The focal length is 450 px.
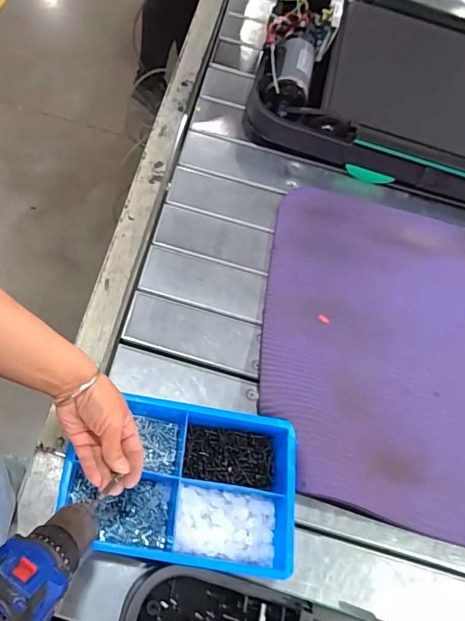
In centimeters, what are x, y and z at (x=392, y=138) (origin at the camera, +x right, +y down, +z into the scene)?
(26.7, -30.1, 94.9)

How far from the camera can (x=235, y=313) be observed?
2.588ft

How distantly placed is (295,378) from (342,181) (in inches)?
18.45

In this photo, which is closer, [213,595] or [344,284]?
[213,595]

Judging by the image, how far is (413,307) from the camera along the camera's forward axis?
0.877 meters

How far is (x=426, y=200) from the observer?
1.011 meters

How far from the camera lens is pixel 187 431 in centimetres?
63.6

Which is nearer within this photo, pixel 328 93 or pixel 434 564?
pixel 434 564

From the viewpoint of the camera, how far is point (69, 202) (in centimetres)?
157.6

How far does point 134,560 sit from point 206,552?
100 millimetres

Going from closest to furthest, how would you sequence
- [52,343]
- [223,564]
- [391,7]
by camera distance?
1. [52,343]
2. [223,564]
3. [391,7]

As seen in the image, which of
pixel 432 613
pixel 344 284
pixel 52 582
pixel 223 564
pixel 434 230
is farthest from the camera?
pixel 434 230

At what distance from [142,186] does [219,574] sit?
666 millimetres

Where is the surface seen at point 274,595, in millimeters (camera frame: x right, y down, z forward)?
(44, 354, 537)

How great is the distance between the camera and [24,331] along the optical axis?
0.393 metres

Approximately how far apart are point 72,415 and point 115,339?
0.884 ft

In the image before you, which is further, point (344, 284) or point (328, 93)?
point (328, 93)

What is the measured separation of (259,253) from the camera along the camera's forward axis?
2.809 feet

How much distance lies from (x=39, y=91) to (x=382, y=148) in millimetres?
1496

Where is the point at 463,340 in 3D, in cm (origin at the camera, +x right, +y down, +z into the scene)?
(36.4, 6.4, 85.9)

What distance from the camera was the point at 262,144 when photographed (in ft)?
3.206

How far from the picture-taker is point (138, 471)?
0.462 meters

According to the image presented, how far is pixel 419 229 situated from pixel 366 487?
523 mm
